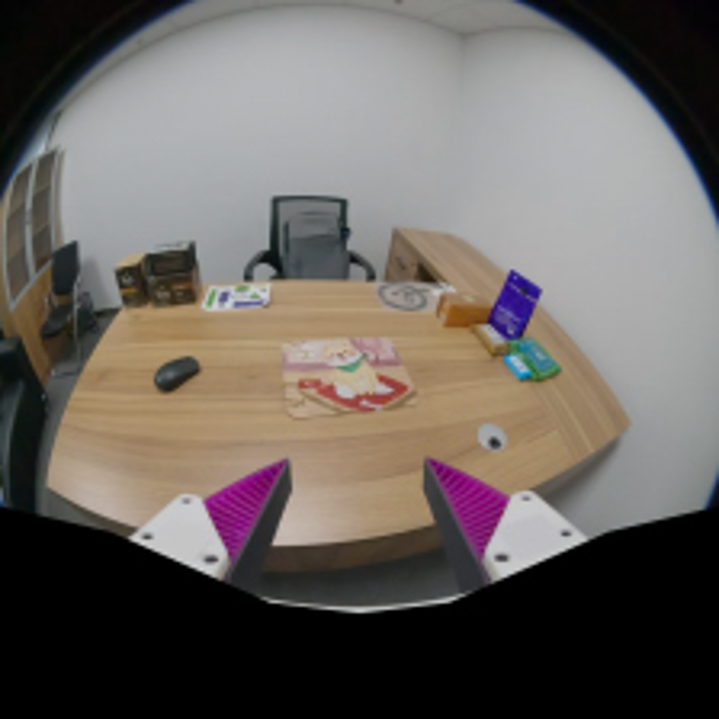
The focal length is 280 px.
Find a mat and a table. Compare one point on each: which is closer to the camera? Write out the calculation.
Mat: pixel (345, 380), depth ≈ 55.9 cm
Table: pixel (194, 450), depth ≈ 38.5 cm
Compare the depths: 38.5 < 55.9
Closer to the camera: table
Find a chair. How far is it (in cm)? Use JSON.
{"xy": [309, 235], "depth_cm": 129.3}
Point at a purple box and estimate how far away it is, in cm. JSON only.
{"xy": [515, 306], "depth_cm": 72.9}
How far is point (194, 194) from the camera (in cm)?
136.4
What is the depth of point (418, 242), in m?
1.354
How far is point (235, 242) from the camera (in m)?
1.687
